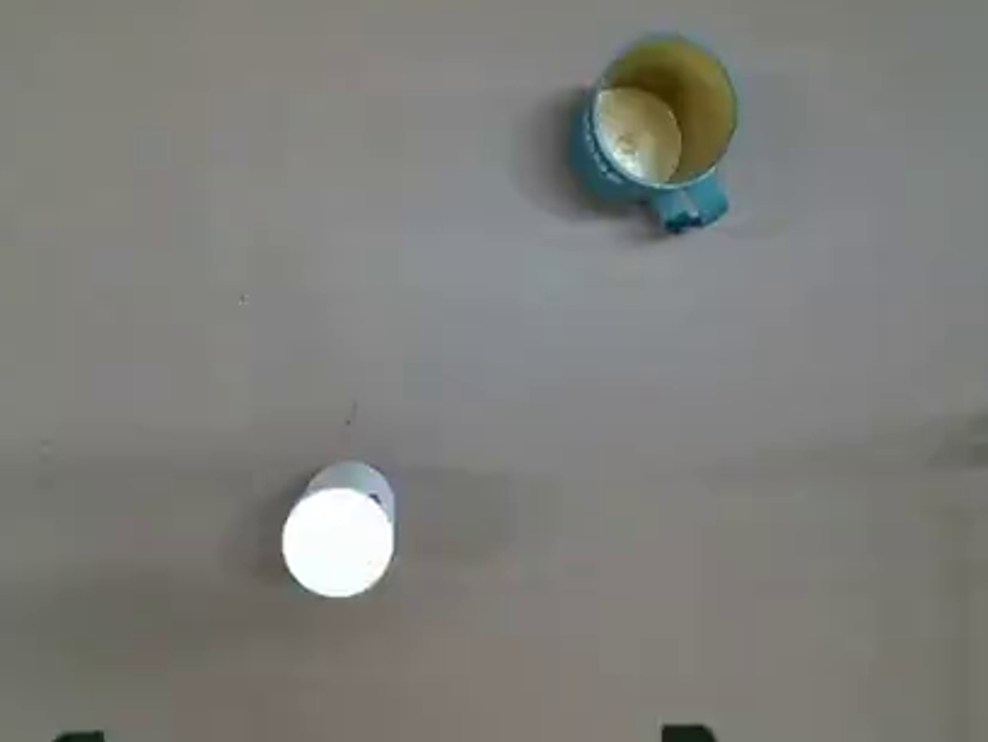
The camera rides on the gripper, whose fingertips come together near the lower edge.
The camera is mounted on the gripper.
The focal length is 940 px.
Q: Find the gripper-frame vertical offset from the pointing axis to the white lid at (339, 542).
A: Down: 56 millimetres
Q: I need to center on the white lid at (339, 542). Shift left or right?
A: Left
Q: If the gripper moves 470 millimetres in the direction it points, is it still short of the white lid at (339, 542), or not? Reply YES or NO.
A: NO
